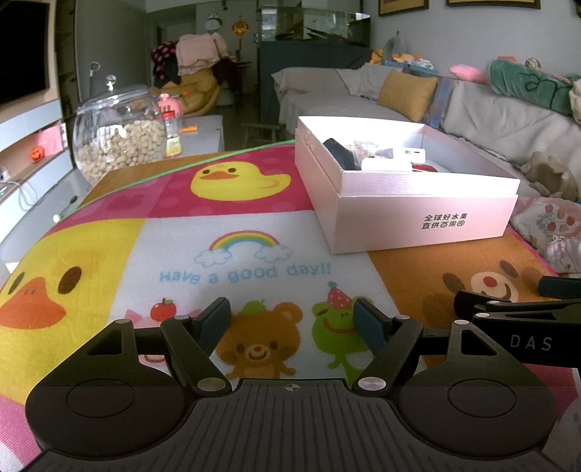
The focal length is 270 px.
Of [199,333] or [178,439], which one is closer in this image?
[178,439]

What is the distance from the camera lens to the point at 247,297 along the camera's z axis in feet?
0.562

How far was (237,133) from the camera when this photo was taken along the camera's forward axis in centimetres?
218.5

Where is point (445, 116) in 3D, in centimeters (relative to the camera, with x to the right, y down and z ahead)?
(71.2, -57.2, 102.1)

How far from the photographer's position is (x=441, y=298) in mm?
166

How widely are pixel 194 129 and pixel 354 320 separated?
1113mm

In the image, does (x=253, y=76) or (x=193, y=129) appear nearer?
(x=193, y=129)

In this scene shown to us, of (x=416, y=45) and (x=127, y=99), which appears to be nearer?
(x=127, y=99)

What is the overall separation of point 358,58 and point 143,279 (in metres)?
2.404

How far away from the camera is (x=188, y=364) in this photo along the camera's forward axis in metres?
0.068

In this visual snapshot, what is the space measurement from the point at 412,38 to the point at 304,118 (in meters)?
1.813

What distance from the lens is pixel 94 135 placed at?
0.496 m

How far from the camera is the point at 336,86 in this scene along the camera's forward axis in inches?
69.73

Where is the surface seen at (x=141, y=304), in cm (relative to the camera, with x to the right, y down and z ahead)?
(-10.1, 4.3, 16.0)

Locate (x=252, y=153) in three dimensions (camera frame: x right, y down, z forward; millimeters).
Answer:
(-60, -131, 395)

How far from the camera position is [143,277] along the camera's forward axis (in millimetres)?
179

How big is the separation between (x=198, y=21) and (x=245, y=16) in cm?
93.8

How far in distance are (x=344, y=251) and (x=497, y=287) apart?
13.3 centimetres

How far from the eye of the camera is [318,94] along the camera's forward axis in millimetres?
1677

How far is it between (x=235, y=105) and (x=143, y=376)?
12.487ft

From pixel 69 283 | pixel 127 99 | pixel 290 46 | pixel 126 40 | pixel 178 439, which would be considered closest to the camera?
pixel 178 439

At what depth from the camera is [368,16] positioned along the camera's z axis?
1735mm

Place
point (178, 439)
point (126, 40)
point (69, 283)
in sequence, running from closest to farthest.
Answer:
1. point (178, 439)
2. point (69, 283)
3. point (126, 40)
